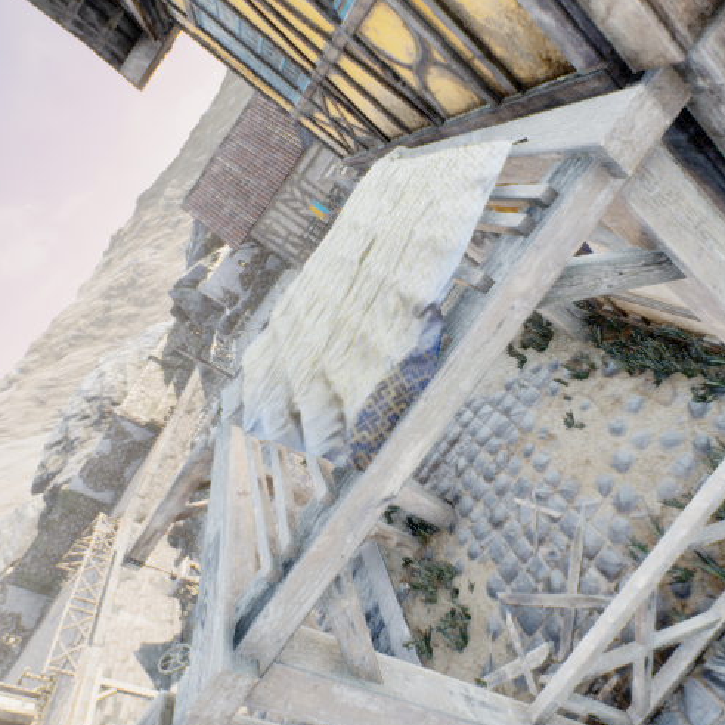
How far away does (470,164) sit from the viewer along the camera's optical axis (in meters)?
2.37

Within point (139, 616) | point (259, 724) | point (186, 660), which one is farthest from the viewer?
point (139, 616)

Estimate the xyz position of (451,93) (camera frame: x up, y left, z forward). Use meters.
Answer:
(1.71, -0.56, 2.87)

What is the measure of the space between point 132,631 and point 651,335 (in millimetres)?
21084

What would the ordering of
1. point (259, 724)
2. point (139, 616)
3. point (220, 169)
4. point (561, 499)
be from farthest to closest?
1. point (220, 169)
2. point (139, 616)
3. point (561, 499)
4. point (259, 724)

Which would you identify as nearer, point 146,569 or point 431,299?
point 431,299

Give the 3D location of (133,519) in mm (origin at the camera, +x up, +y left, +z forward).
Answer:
(-8081, 11946, 25724)

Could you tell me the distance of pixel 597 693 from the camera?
11.9 feet

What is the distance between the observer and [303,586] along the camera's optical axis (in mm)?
2100

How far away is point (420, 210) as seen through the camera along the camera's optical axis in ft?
8.60

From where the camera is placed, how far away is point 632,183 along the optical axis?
6.05 ft

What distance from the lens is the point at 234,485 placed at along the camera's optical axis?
3249 mm

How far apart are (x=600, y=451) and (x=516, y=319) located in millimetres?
3307

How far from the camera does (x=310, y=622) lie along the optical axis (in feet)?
8.67

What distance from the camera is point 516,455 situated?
17.8ft

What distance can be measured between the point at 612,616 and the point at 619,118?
9.15 ft

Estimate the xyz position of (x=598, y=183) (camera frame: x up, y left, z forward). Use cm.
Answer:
(71, -94, 180)

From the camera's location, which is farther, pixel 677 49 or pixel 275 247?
pixel 275 247

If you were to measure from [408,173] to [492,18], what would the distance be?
130 centimetres

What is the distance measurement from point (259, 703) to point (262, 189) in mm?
20893

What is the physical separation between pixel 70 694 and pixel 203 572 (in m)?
17.7

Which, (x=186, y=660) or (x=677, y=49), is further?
(x=186, y=660)

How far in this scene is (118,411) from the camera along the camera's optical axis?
32.5m
